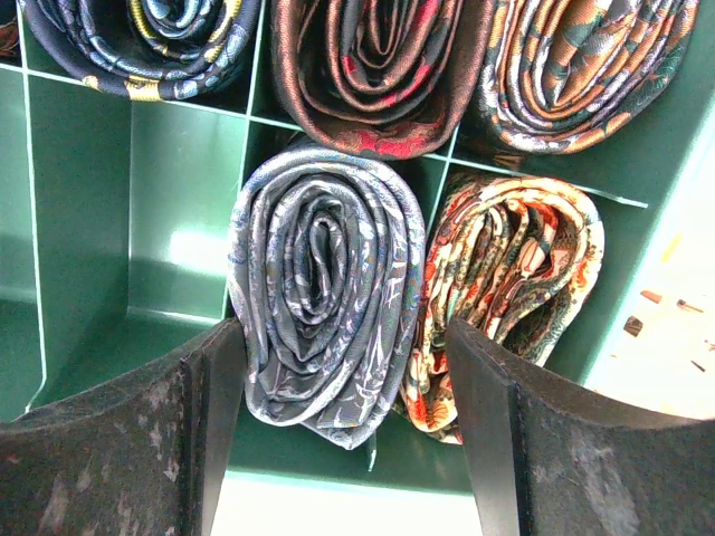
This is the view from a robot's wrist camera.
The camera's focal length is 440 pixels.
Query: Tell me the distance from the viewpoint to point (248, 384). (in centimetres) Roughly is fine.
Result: 15 centimetres
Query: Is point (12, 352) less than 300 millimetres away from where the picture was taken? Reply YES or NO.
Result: YES
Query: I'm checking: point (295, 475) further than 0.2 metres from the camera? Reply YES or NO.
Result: NO
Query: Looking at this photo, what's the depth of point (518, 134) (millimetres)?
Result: 120 millimetres
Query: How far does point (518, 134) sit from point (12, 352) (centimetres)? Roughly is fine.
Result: 20 centimetres
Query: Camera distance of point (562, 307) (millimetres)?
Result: 141 millimetres
